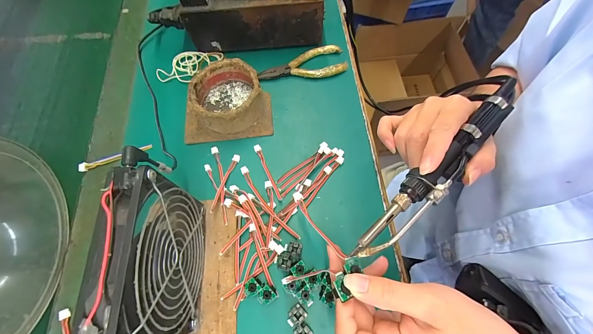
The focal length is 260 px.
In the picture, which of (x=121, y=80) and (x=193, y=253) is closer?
(x=193, y=253)

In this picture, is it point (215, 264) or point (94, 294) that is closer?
point (94, 294)

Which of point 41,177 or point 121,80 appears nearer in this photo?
point 41,177

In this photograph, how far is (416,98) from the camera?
774 millimetres

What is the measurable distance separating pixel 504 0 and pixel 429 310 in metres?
1.098

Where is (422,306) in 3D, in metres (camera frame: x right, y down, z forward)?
(0.081, 0.090, 0.168)

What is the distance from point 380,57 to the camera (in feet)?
3.350

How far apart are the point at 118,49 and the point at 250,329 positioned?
16.62 inches

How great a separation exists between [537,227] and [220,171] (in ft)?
0.992

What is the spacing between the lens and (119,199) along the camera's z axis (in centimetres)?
18.0

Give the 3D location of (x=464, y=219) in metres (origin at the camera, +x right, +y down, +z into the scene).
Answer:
(0.184, 0.058, 0.288)

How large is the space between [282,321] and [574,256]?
237 millimetres

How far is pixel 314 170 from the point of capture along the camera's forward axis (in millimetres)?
302

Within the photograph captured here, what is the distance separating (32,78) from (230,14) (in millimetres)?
299

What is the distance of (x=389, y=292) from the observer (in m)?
0.173

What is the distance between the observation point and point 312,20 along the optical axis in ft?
1.116

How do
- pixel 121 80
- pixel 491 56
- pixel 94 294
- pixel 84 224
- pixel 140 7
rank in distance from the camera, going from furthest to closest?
pixel 491 56
pixel 140 7
pixel 121 80
pixel 84 224
pixel 94 294

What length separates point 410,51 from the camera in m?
1.008

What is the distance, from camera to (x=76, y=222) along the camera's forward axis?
29.1cm

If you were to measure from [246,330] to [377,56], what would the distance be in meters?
1.033

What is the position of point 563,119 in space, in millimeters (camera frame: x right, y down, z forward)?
(215, -38, 211)

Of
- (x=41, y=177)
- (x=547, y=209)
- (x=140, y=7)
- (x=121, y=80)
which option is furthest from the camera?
(x=140, y=7)

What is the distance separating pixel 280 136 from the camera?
327mm
